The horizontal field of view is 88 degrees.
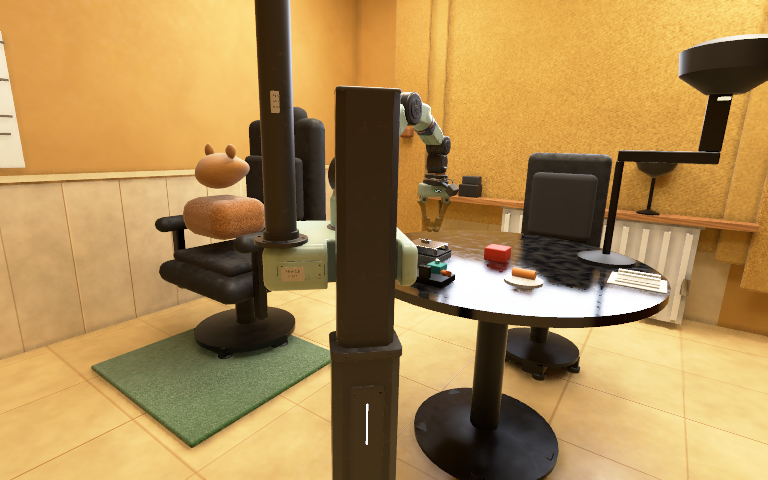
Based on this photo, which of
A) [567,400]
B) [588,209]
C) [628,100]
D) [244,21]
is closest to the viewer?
[567,400]

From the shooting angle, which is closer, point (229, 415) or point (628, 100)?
point (229, 415)

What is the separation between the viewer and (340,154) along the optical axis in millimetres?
607

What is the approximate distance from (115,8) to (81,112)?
26.31 inches

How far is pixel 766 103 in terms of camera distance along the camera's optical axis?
236.7 cm

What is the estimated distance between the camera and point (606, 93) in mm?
2852

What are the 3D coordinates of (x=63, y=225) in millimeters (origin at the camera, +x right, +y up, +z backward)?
(-1888, 85, -2352)

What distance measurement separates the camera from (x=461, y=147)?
11.636ft

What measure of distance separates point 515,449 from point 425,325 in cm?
121.8

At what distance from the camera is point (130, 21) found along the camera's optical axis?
248.0 cm

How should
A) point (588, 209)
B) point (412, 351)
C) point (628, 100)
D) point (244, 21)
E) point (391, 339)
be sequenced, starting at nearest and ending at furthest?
point (391, 339) < point (588, 209) < point (412, 351) < point (628, 100) < point (244, 21)

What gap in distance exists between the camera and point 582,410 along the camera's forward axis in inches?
74.30

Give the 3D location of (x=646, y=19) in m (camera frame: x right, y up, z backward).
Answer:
(1.743, 1.464, -2.651)

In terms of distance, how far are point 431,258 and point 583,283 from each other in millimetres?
505

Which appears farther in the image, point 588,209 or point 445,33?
point 445,33

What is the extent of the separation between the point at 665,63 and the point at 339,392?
309.5 cm

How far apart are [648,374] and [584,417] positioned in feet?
2.154

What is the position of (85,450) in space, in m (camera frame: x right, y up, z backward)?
(-1.179, -0.831, -1.577)

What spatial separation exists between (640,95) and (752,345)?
1787mm

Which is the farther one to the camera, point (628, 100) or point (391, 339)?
point (628, 100)

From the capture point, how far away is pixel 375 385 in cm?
68.5

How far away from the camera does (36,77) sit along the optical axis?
2.158 meters

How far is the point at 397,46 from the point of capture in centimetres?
364.6
